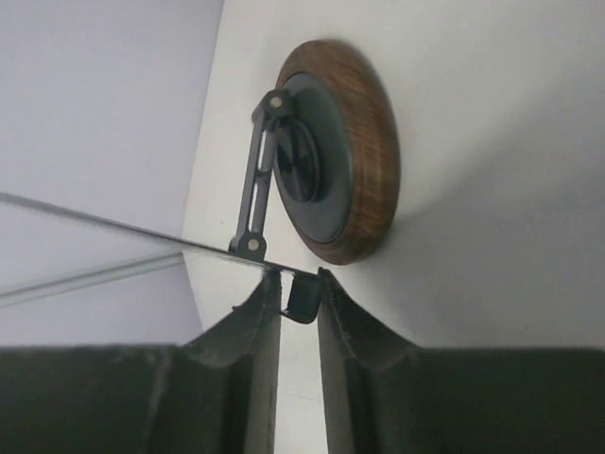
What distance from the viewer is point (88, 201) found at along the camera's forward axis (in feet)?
1.495

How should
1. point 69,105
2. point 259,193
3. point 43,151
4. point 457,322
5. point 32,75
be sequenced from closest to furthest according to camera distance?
point 457,322 < point 259,193 < point 32,75 < point 69,105 < point 43,151

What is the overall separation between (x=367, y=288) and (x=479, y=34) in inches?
3.96

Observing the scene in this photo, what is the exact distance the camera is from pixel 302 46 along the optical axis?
14.8cm

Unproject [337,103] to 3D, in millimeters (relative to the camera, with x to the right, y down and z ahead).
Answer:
(12, -45, 128)

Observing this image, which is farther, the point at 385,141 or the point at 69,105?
the point at 69,105

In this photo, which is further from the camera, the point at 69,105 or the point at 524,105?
the point at 69,105

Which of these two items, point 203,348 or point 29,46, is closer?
point 203,348

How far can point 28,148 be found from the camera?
0.324 metres

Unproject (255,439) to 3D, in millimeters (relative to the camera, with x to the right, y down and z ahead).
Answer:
(-9, 40, 71)

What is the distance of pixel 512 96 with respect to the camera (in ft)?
0.282

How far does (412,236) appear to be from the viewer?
12.7cm

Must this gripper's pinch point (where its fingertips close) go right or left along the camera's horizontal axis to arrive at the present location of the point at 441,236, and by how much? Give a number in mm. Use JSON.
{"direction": "right", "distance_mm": 45}

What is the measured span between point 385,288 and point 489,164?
0.067m

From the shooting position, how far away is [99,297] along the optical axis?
0.688 m

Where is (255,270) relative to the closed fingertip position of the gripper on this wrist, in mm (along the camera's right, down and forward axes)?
(-39, 14, 160)

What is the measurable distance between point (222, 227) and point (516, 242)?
1.004 ft

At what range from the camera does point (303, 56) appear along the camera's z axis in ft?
0.479

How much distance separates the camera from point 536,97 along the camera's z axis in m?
0.081

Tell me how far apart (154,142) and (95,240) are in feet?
1.003

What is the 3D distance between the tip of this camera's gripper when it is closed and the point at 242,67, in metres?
0.155

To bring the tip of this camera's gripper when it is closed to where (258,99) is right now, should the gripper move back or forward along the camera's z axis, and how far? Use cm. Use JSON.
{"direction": "forward", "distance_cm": 7.5}

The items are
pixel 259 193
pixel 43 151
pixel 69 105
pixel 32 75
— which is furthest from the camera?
pixel 43 151

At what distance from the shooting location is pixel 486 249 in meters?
0.101

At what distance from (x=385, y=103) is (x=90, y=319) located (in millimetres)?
719

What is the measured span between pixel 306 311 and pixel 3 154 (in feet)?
1.109

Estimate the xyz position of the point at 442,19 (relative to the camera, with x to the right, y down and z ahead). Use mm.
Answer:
(38, -57, 99)
